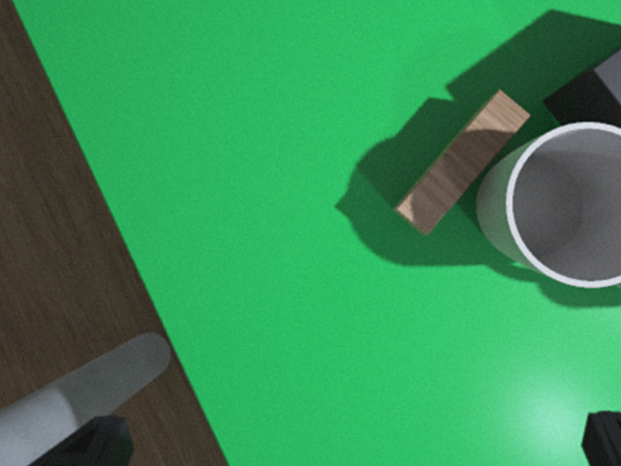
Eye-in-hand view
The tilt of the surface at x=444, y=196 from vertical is 90 deg.
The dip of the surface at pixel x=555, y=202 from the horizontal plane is 0 deg.
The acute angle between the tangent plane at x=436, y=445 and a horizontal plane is 0 deg.
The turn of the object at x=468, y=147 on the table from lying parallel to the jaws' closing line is 48 deg.
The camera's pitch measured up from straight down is 6 deg.
